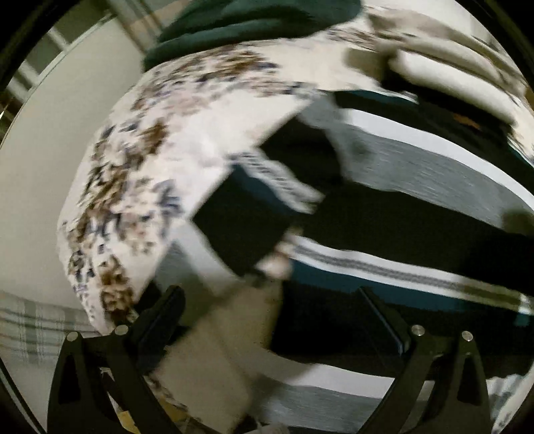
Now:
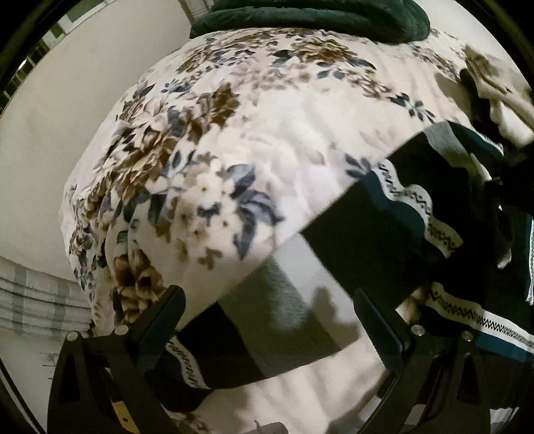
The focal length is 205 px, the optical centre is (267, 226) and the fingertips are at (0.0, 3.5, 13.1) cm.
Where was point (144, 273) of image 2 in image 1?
[117, 271]
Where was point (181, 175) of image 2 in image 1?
[131, 196]
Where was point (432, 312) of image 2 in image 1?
[303, 265]
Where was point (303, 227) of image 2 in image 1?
[194, 214]
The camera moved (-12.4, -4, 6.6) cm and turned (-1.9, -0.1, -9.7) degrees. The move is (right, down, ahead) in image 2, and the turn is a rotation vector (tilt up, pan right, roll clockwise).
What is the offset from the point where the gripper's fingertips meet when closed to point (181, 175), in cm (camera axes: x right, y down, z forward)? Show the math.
Match in image 1: (131, 196)
Lens distortion: too large to triangulate
Depth ≈ 24.6 cm
Right of the camera ≈ -11.2 cm
Down from the camera ≈ -6.7 cm
From the fingertips = (right, down, depth) − fingertips = (-11.2, -6.7, 24.6) − (0.0, 3.5, 13.1) = (-11.2, -10.2, 11.5) cm
Is that point where the fingertips would close? no
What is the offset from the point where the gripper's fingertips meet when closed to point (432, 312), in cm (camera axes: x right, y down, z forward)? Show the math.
Match in image 1: (303, 265)
Lens distortion: too large to triangulate
Depth ≈ 12.0 cm
Right of the camera ≈ 14.1 cm
Down from the camera ≈ 7.4 cm
From the fingertips = (right, down, depth) − fingertips = (14.1, 7.4, 12.0) − (0.0, 3.5, 13.1) = (14.1, 3.9, -1.1) cm
Is that point where the fingertips would close? no
